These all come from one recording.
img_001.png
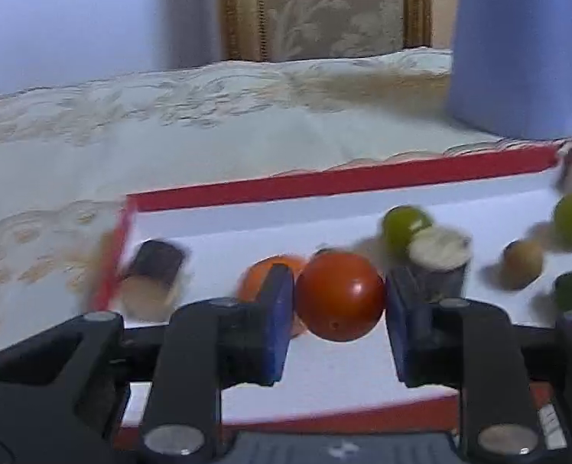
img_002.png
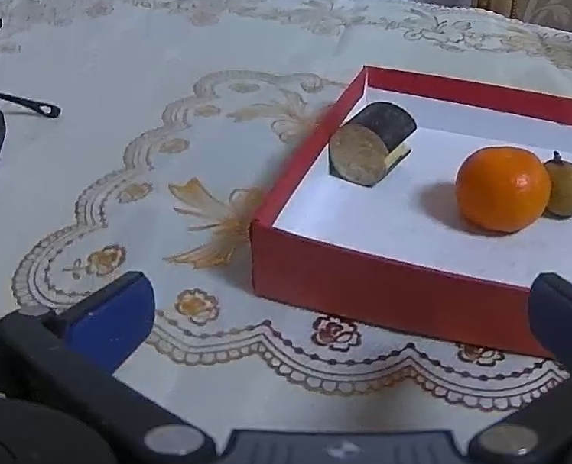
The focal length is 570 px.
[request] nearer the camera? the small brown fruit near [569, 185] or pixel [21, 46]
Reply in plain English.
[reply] From the camera's viewpoint, the closer of the small brown fruit near [569, 185] and pixel [21, 46] is the small brown fruit near [569, 185].
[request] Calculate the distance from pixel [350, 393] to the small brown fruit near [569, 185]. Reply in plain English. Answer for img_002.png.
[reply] Going straight from pixel [350, 393] to the small brown fruit near [569, 185] covers 6.0 in.
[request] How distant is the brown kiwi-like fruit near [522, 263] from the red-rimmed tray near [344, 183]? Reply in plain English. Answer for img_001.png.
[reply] As the crow flies, the red-rimmed tray near [344, 183] to the brown kiwi-like fruit near [522, 263] is 5.1 in.
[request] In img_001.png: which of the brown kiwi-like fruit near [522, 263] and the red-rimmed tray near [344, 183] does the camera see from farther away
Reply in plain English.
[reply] Checking the brown kiwi-like fruit near [522, 263] against the red-rimmed tray near [344, 183], the farther from the camera turns out to be the red-rimmed tray.
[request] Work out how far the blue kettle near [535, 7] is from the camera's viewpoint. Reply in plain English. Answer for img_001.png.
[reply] The depth of the blue kettle near [535, 7] is 16.4 in.
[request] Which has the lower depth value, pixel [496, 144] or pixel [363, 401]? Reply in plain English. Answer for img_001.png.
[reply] Measured from the camera, the closer of pixel [496, 144] and pixel [363, 401] is pixel [363, 401].
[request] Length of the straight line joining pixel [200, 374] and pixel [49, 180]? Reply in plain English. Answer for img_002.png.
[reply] distance from pixel [200, 374] to pixel [49, 180] is roughly 6.0 in
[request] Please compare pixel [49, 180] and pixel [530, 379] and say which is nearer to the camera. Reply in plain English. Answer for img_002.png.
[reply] The nearer to the camera, of pixel [49, 180] and pixel [530, 379], is pixel [530, 379].
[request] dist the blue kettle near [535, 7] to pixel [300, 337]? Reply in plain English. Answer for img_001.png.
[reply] Taking depth into account, the blue kettle near [535, 7] and pixel [300, 337] are 13.2 in apart.
